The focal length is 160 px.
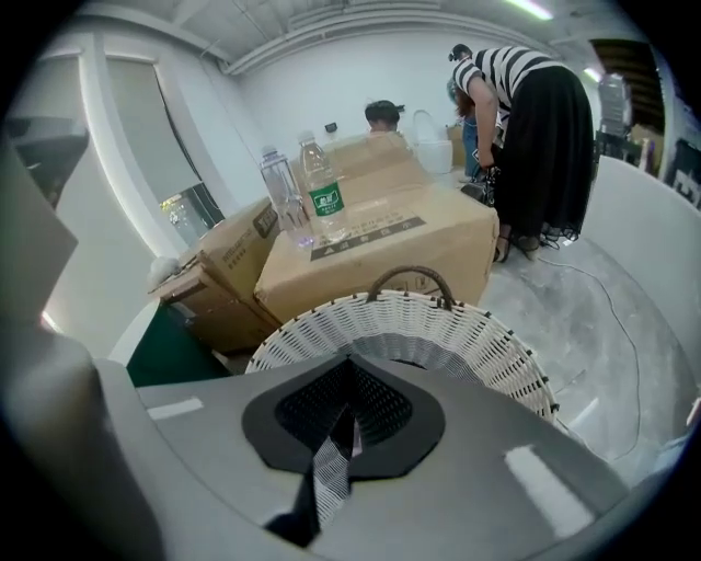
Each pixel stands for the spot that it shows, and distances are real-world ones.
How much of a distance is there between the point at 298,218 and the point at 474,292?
18.29 inches

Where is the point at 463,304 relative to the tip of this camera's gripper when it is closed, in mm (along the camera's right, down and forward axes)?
(165, -11, 97)

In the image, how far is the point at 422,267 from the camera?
21.1 centimetres

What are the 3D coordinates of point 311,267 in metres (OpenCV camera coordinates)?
(-0.075, -0.012, 0.309)

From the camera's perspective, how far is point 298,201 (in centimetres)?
32.4

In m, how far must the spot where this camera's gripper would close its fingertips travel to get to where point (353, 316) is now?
0.193

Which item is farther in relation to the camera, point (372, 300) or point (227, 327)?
point (227, 327)

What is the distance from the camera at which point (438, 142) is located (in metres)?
1.695

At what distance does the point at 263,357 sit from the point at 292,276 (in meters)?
0.159

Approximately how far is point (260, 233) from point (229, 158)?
144.7 cm

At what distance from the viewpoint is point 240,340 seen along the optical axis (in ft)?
2.037

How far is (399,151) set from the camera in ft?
1.661

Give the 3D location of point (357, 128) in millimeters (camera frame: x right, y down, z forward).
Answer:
(97, -2165, 1986)

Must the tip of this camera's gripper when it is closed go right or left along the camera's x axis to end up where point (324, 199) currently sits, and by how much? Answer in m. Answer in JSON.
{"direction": "left", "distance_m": 0.043}

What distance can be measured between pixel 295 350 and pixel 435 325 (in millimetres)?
263

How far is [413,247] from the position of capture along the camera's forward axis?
11.18 inches

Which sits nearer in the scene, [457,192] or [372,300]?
[372,300]

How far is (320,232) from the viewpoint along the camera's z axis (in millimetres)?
412

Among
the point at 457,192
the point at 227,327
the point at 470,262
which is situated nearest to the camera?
the point at 470,262

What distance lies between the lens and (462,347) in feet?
0.785

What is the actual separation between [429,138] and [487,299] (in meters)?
2.540

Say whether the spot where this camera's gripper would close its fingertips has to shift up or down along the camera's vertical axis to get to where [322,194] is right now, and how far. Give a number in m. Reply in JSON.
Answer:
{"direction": "up", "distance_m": 0.202}

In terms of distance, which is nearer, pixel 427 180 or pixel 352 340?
pixel 352 340

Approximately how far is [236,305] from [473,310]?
0.636 m

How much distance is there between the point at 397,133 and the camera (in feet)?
1.690

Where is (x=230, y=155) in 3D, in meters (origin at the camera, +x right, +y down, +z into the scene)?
(-1.274, -1.261, 1.285)

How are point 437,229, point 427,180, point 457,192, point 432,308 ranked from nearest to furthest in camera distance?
point 432,308 < point 437,229 < point 457,192 < point 427,180
